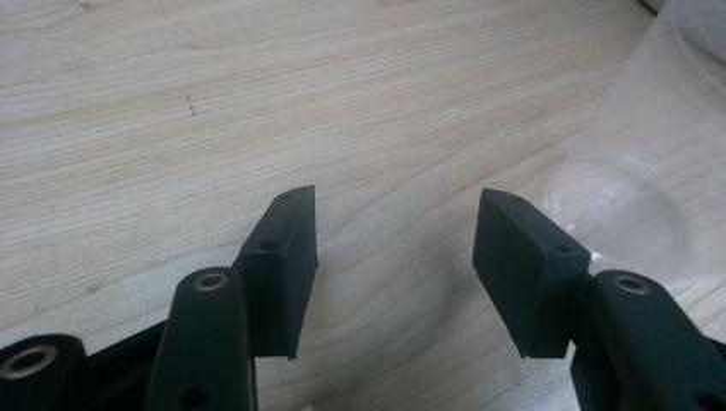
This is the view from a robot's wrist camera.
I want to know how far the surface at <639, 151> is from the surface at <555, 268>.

10.3 centimeters

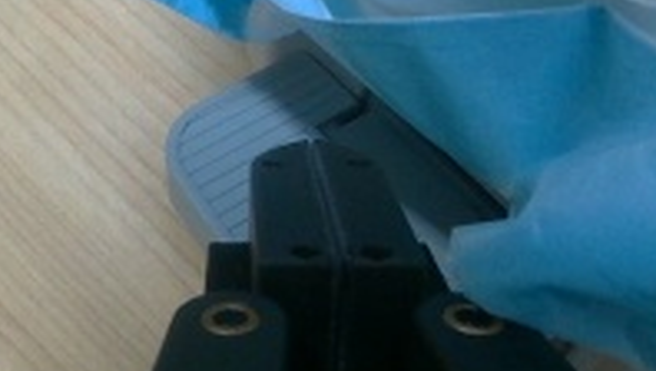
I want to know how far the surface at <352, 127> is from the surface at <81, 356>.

6.3 centimeters

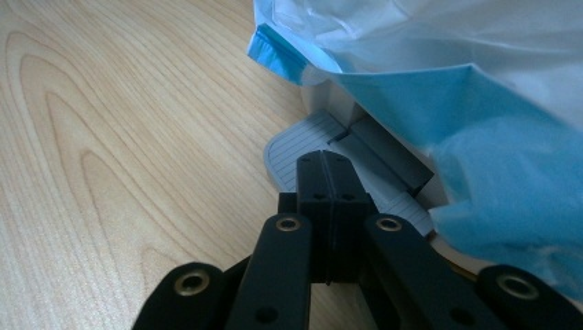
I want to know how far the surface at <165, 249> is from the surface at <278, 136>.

6.3 centimeters

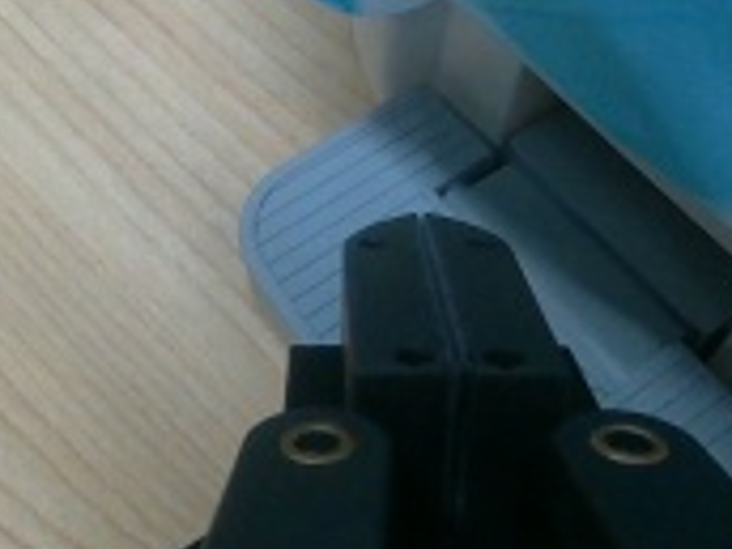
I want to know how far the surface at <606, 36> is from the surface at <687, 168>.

1.5 centimeters

